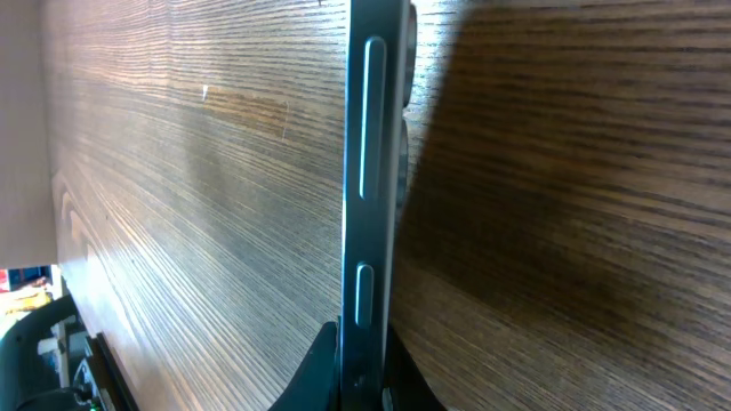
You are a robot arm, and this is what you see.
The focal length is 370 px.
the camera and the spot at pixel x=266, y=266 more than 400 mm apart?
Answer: No.
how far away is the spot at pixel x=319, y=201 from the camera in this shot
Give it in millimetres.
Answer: Estimated at 158 mm.
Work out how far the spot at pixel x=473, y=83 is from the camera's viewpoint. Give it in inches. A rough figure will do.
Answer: Close to 4 in.
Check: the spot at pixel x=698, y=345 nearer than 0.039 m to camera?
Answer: No.
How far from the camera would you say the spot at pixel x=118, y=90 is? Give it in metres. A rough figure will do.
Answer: Roughly 0.36 m.
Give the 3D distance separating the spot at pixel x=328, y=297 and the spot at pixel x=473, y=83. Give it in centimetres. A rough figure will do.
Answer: Around 10 cm, point to point.
